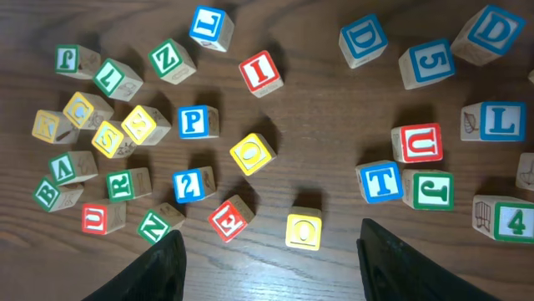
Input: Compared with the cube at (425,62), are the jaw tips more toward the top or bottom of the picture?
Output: bottom
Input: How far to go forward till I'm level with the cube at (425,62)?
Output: 15.6 cm
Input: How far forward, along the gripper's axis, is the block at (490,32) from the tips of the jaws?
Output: 15.6 cm
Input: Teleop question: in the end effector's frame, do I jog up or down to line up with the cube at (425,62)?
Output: up
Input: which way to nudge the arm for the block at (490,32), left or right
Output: right
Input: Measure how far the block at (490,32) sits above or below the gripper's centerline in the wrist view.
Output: up: 6.7 cm
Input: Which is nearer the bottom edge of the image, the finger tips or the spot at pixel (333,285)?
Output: the spot at pixel (333,285)
